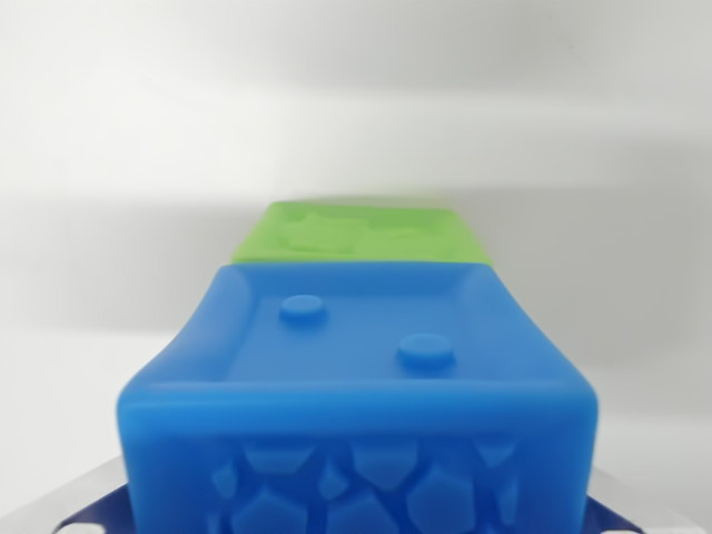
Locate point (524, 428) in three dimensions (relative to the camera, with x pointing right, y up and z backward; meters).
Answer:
(0.019, -0.019, -0.068)

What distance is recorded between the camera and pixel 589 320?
17.1 centimetres

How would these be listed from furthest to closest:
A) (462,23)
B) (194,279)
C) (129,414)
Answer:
(194,279), (462,23), (129,414)

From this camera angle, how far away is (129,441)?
67mm

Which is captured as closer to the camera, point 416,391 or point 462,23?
point 416,391

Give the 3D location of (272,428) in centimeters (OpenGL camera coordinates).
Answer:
(-1.1, -1.9, -6.6)

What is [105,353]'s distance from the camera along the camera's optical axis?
6.91 inches

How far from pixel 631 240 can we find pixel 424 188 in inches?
2.43

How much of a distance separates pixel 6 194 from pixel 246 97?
75 mm

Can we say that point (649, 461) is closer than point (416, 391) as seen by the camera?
No

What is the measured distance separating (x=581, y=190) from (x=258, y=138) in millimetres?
92

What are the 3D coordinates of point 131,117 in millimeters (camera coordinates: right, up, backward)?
(-64, 42, -155)

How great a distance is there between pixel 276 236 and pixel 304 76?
50 millimetres

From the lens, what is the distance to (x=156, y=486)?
0.227ft

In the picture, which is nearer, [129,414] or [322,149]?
[129,414]

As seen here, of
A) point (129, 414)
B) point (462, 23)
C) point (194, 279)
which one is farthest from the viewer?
point (194, 279)

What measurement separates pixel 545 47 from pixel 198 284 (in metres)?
0.117

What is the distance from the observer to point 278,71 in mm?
152

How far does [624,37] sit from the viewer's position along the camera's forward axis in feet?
0.486

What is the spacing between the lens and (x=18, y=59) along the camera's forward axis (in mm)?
151

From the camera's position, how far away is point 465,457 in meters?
0.069

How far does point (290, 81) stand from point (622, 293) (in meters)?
0.113

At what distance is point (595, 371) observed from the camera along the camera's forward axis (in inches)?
6.89
